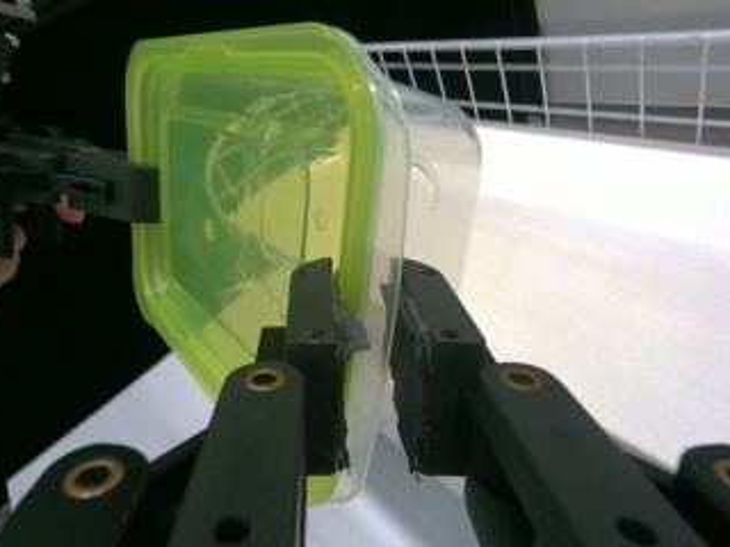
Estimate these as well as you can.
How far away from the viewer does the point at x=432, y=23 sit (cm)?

The camera is 144.4 cm from the point at x=432, y=23.

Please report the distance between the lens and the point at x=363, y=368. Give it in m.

Looks like 0.096 m.

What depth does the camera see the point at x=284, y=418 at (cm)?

That's 6.0 cm.

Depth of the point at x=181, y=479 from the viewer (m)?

The camera is 0.060 m from the point at x=181, y=479.

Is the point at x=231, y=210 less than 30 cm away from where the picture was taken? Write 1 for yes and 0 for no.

1

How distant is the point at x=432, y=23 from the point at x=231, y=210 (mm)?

About 1450 mm apart.

